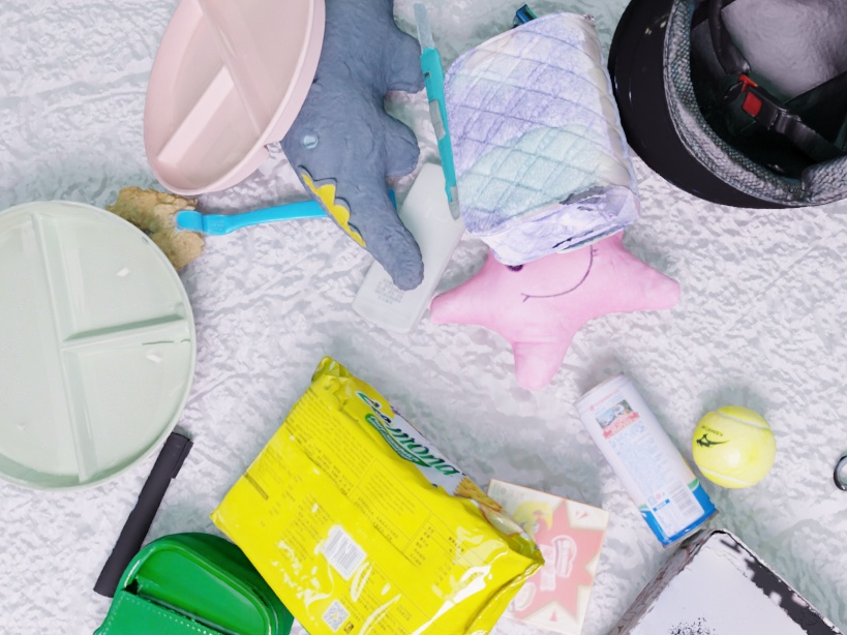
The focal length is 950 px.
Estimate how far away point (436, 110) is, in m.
0.802
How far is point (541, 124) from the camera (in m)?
0.719
